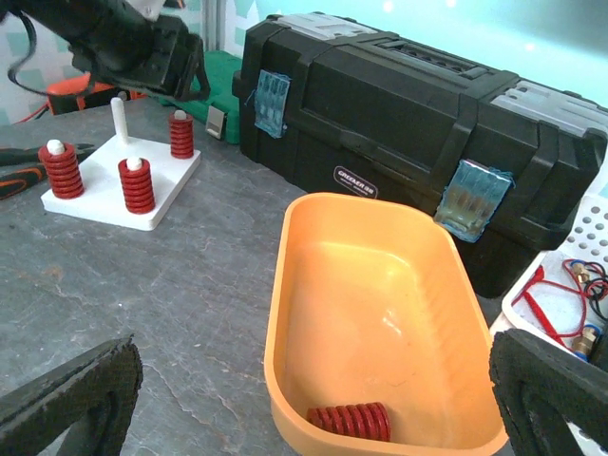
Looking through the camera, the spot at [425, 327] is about 0.346 metres away.
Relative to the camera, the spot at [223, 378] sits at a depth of 0.283 metres.
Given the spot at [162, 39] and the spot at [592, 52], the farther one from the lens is the spot at [592, 52].
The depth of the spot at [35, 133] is 0.494 metres.
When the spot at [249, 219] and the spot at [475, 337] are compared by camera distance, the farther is the spot at [249, 219].
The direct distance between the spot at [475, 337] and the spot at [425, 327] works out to 0.069 metres.
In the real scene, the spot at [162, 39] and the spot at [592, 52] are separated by 0.453 metres, point to point.
